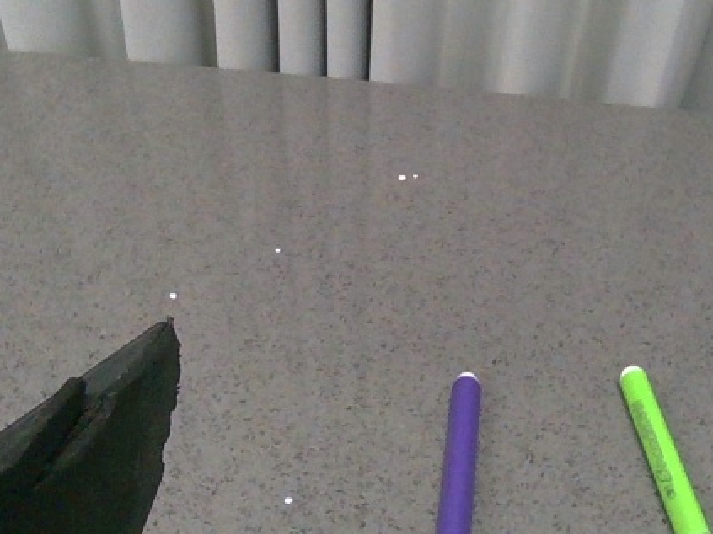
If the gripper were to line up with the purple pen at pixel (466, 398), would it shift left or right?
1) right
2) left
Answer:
1
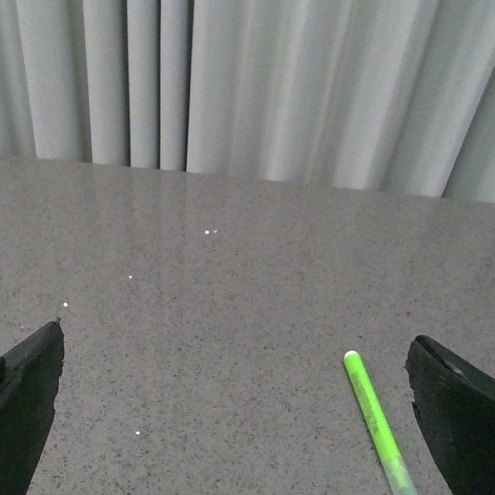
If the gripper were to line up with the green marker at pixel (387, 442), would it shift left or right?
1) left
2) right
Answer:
2
